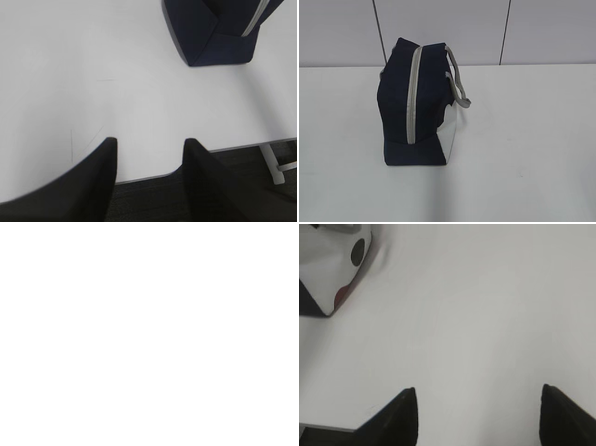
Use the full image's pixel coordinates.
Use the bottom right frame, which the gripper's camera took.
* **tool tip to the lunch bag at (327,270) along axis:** 33.8 cm.
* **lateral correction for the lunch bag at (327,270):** Left.
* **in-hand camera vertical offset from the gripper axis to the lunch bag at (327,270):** Up 0.8 cm.
